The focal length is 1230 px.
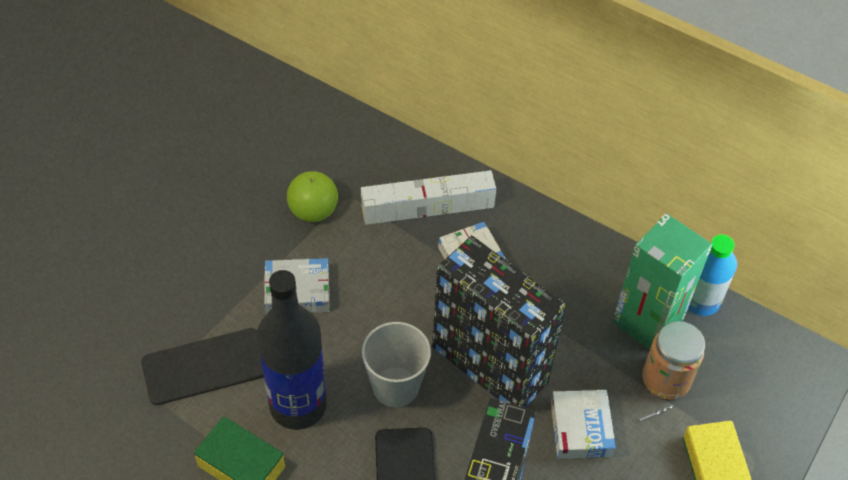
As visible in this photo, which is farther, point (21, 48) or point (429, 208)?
point (21, 48)

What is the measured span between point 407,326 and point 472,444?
0.18m

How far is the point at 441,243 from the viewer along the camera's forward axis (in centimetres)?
175.7

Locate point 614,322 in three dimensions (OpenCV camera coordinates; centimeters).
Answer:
(26.5, 11.5, 171.2)

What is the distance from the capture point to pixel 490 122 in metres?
2.11

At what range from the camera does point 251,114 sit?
1916 mm

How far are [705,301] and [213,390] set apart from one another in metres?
0.68

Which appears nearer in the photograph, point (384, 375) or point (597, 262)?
point (384, 375)

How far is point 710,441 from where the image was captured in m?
1.58

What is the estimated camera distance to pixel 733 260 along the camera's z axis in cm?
165.0

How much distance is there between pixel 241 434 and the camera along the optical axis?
1561mm

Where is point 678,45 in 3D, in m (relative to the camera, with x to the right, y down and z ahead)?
(0.359, -0.274, 1.736)

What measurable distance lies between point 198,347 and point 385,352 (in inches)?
10.11

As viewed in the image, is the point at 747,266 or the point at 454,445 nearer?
the point at 454,445

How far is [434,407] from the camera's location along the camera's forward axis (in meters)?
1.64

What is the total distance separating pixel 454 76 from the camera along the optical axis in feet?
6.80

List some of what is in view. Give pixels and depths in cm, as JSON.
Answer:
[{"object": "jar", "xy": [673, 360], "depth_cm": 156.8}, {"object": "box", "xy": [428, 197], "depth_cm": 177.4}]

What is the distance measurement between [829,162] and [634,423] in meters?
0.47
